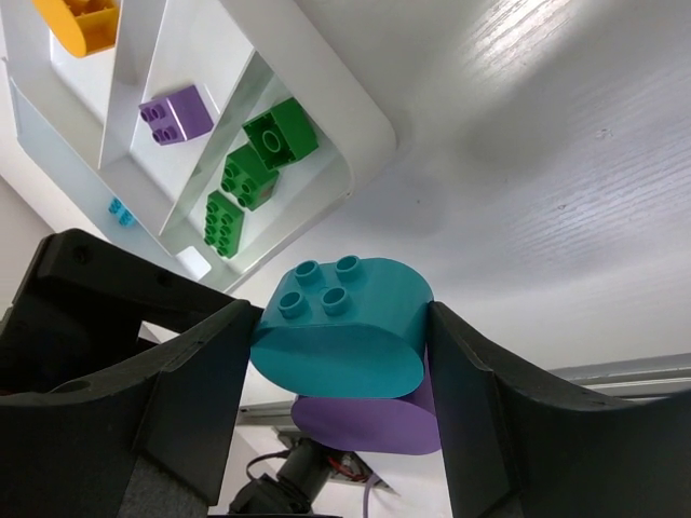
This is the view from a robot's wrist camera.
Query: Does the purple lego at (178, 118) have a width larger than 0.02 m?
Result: yes
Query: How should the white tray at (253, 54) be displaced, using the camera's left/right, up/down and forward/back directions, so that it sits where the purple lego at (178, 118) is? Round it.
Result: left: 0.07 m, down: 0.00 m, forward: 0.09 m
